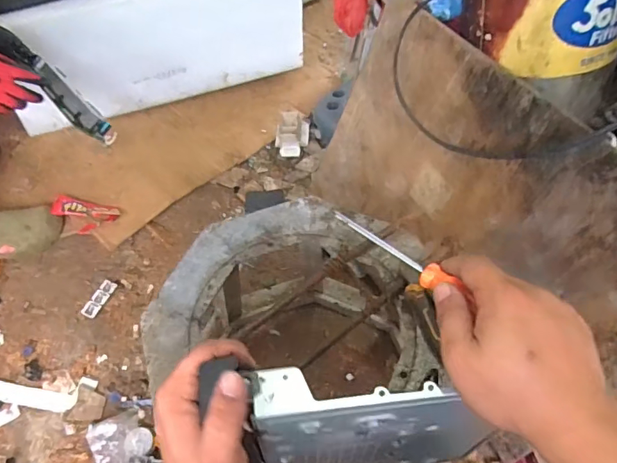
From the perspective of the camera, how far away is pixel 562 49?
75.3 centimetres

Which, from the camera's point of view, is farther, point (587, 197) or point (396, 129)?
point (396, 129)

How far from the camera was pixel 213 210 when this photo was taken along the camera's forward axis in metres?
1.203

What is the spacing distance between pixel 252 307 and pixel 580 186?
2.024ft

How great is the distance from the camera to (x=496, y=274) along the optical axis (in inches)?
12.61

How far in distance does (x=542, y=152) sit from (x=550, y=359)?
0.541 meters

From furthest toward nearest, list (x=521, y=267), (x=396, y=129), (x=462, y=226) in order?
1. (x=396, y=129)
2. (x=462, y=226)
3. (x=521, y=267)

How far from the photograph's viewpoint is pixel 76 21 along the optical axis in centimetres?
114.9

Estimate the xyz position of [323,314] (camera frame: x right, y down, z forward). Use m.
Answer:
(0.029, 0.171, 1.016)

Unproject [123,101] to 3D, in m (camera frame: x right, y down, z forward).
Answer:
(-0.500, -0.352, 1.300)

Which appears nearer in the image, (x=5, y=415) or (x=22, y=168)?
(x=5, y=415)

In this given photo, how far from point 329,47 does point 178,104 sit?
1.764ft

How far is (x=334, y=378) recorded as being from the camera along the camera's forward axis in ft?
3.058

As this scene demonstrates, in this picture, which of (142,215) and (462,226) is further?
(142,215)

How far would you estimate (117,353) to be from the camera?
988 millimetres

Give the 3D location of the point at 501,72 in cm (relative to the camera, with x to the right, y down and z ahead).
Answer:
(29.9, -24.7, 77.9)

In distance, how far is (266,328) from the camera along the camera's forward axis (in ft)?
3.272

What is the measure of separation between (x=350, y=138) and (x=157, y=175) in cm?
49.0

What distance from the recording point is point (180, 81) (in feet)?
4.409

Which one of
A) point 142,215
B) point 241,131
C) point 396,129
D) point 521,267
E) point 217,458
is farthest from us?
point 241,131

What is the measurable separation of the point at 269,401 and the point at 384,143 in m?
0.770

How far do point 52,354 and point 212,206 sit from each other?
48.3cm

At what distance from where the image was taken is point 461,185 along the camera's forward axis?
0.868m
